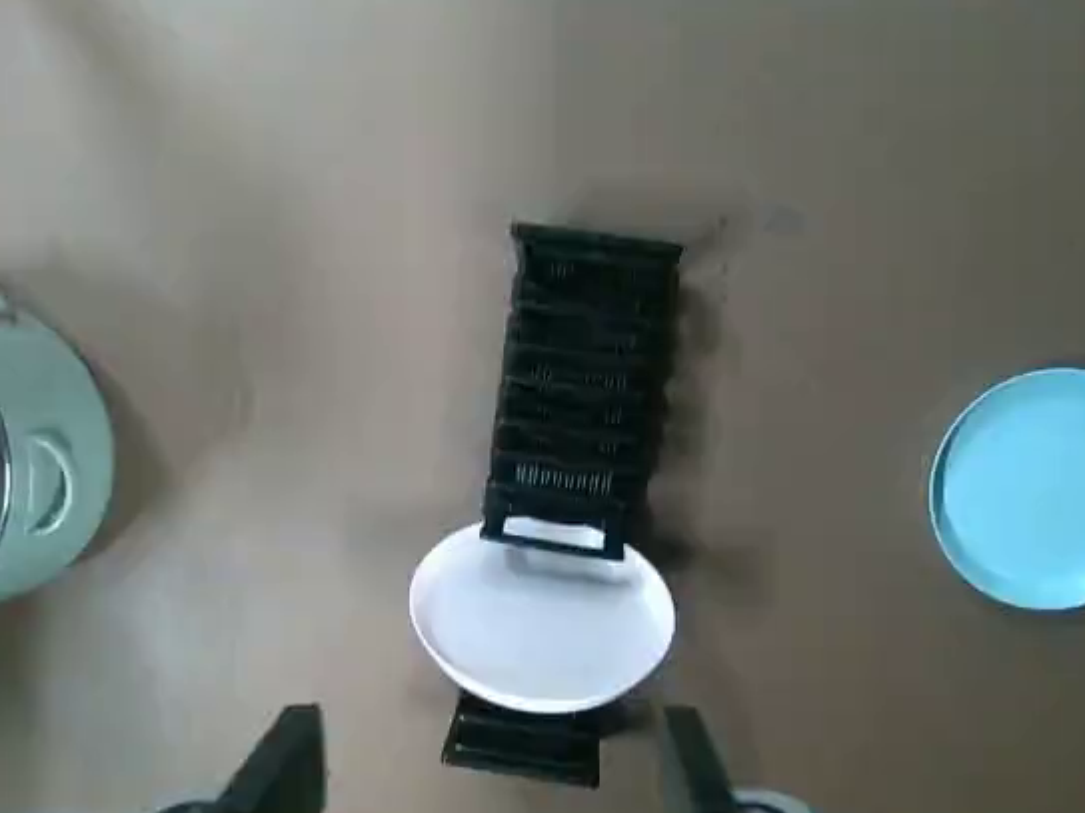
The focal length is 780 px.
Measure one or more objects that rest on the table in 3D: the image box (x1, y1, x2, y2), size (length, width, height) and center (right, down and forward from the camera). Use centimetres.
black plastic dish rack: [482, 224, 683, 559]; [23.3, 12.7, 5.8]; [3.0, -0.7, 59.1] cm

